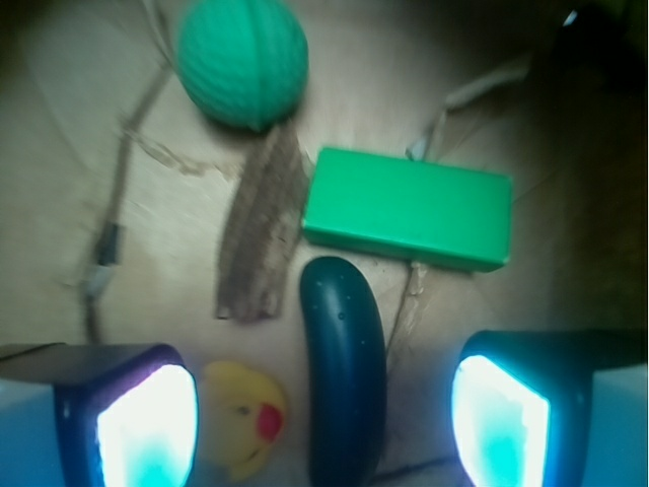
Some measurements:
Where along the depth axis is pixel (169, 46), counting from the camera? 11.6 centimeters from the camera.
Could you work out the distance between pixel (72, 98) and pixel (339, 78)? ~9.5 centimeters
how far away is pixel (120, 113) from the camera in this shot That's 11.2 centimeters.
At what distance from the camera does pixel (401, 31) appear? Estimated at 11.6 centimeters.
Distance from camera to pixel (474, 111): does it exceed 7 centimeters? yes
Please report the distance between the lens and pixel (339, 78). Looks like 11.5 centimeters.
Let me know the depth of pixel (72, 98). Approximately 11.2 centimeters.
